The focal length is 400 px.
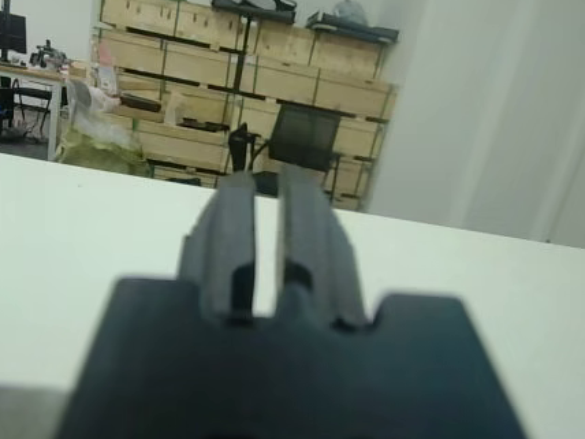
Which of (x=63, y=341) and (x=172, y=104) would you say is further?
(x=172, y=104)

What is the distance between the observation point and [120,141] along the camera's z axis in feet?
7.344

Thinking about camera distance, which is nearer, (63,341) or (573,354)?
(63,341)

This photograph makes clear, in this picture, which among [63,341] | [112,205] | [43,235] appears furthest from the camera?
[112,205]

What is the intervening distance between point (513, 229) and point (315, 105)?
5.056ft

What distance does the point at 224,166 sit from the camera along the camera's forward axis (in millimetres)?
2756

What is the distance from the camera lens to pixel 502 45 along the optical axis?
253.5 centimetres

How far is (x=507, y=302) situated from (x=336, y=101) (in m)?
2.534

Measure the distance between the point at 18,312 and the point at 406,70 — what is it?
105.71 inches

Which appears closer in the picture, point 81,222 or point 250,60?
point 81,222

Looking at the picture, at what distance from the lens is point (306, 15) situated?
3.104m

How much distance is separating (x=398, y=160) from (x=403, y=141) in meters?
0.128

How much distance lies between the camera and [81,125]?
2.170 metres

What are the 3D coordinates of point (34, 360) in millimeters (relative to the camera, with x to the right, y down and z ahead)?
(-147, 81, 222)

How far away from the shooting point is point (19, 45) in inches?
121.39

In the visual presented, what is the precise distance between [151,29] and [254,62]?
2.567 ft

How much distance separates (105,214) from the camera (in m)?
0.475

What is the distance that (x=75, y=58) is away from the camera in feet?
10.807

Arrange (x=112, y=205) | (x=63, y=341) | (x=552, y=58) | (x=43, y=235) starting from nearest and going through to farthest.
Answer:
(x=63, y=341)
(x=43, y=235)
(x=112, y=205)
(x=552, y=58)

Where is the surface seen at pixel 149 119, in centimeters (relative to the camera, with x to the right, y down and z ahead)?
(-96.9, -67.9, 266.2)

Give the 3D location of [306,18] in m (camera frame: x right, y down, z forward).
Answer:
(0.109, -1.553, 3.101)

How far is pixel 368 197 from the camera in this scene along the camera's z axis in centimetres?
284.7

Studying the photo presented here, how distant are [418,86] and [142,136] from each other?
183.2 centimetres
